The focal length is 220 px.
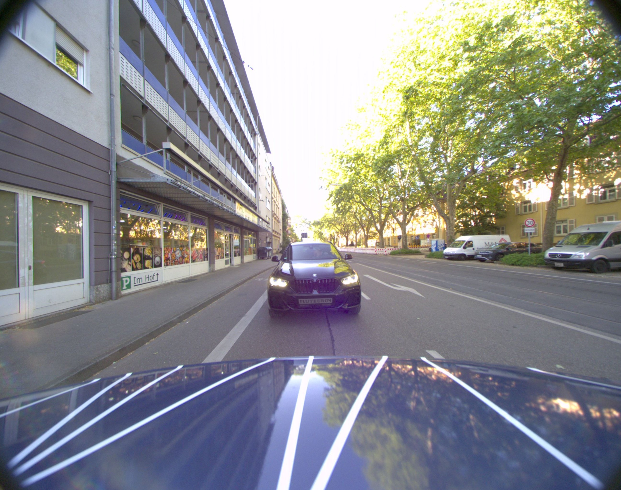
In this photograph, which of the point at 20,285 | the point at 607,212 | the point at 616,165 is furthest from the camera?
the point at 607,212

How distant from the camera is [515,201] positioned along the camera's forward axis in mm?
28561

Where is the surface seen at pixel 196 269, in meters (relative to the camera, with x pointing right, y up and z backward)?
(-5.56, -1.05, -10.50)

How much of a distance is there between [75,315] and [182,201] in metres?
4.38

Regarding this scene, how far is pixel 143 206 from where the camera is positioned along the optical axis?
7.23 metres

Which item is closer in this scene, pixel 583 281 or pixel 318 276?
pixel 318 276

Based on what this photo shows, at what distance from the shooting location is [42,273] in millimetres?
4299

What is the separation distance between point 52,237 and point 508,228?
134 ft

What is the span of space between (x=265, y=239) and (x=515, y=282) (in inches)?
990

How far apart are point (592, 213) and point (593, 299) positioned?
2468cm

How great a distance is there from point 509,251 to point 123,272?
23652 mm

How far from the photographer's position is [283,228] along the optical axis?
5830 centimetres

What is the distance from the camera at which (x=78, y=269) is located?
4975 mm

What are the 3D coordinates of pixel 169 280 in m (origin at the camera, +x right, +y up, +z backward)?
(-5.46, -1.27, -8.41)

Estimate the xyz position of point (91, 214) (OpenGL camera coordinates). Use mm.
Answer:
(-5200, 768, -5158)

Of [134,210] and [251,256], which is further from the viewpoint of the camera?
[251,256]

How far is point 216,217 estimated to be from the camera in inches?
467

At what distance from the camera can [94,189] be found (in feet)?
17.2

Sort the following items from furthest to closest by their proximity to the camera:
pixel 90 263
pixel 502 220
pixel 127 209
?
pixel 502 220, pixel 127 209, pixel 90 263

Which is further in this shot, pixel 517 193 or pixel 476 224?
pixel 476 224

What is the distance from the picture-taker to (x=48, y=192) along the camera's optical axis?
4.28m

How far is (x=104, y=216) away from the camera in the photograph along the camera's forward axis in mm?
5493

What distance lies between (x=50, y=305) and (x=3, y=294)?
78cm
